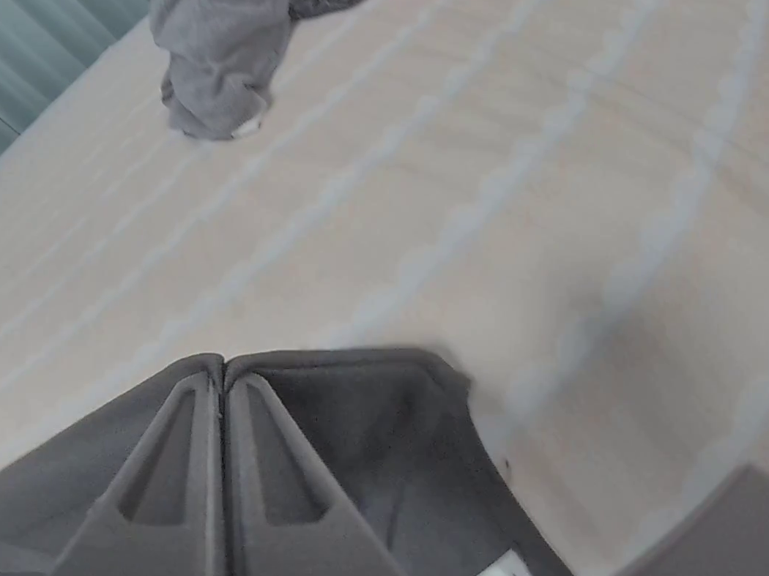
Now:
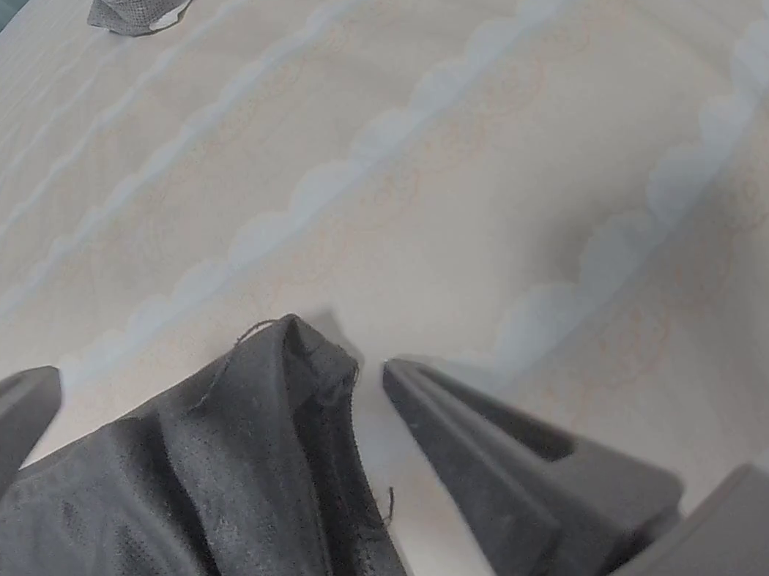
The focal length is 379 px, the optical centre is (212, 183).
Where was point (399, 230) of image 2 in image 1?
[482, 288]
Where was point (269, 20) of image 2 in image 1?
[348, 134]
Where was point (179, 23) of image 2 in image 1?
[259, 132]
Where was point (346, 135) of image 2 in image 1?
[432, 225]
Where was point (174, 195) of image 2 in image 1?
[292, 277]
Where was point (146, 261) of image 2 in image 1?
[276, 332]
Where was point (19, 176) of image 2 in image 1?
[105, 262]
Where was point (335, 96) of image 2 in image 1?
[418, 197]
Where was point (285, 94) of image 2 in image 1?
[377, 195]
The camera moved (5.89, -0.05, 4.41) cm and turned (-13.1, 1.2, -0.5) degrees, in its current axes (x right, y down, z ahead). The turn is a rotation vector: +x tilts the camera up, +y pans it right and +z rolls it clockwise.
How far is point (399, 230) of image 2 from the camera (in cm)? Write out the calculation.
Same point in image 1: (482, 288)
Lens distortion: too large to triangulate
Depth ~ 10.8 cm
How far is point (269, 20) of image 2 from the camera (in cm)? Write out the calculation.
Same point in image 1: (348, 134)
Lens distortion: too large to triangulate
Depth ~ 19.8 cm
